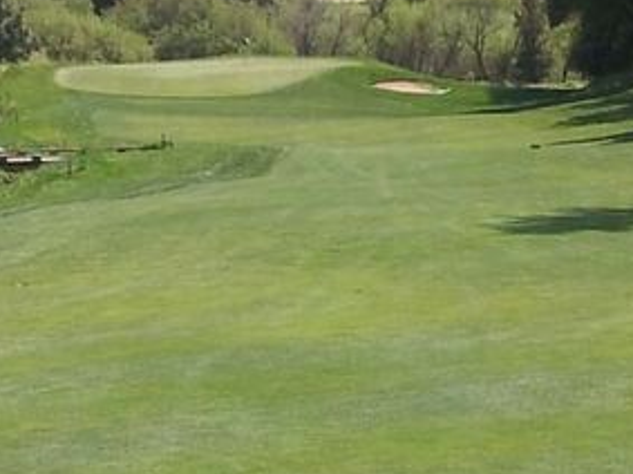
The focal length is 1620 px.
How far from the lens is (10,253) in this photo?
1034 inches

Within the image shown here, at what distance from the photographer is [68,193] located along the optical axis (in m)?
36.9

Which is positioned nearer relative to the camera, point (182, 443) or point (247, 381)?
point (182, 443)

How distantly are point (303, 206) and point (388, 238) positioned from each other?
5.45m

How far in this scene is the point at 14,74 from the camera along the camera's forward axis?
7391cm

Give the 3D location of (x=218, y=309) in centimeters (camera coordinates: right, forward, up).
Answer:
(-117, 1915, -86)

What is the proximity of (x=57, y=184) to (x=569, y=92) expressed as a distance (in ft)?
123

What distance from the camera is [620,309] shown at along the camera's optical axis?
17.5m

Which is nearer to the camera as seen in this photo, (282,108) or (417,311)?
(417,311)

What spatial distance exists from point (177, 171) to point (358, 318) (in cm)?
2350

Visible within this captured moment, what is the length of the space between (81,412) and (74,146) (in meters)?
37.9

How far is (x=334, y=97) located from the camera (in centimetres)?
7034

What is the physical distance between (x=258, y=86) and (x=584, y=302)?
5452 cm

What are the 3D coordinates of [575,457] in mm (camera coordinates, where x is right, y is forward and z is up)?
(1764, 11191, -1498)

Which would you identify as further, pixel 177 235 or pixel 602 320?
pixel 177 235

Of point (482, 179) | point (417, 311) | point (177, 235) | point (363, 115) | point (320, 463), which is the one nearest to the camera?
point (320, 463)

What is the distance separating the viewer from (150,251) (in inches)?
986

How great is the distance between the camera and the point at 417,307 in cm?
1855

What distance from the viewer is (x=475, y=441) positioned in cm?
1184

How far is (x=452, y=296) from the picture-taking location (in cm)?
1922

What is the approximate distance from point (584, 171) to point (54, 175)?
1399 centimetres

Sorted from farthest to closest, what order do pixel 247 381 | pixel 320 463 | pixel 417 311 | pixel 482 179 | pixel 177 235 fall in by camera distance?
1. pixel 482 179
2. pixel 177 235
3. pixel 417 311
4. pixel 247 381
5. pixel 320 463

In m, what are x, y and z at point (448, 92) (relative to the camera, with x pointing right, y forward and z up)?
(6.08, 74.85, 6.66)
